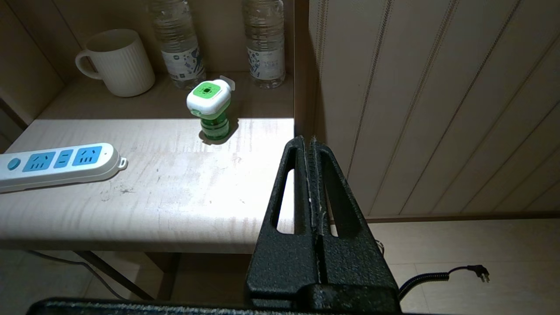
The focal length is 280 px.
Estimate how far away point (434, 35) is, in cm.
50.0
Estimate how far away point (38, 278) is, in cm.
102.8
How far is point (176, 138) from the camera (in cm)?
44.2
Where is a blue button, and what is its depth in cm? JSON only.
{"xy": [14, 163], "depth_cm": 40.2}
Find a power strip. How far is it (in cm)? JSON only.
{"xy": [86, 163], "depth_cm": 39.7}
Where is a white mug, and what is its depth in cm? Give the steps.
Pixel: (115, 51)
Opposite edges: (100, 32), (126, 96)
Size in the image = √((126 − 100)² + (96 − 32)²) = 69 px
True size ≈ 12.0 cm
Depth = focal length × true size ÷ size in the image = 280 × 12.0 ÷ 69 = 48.7 cm
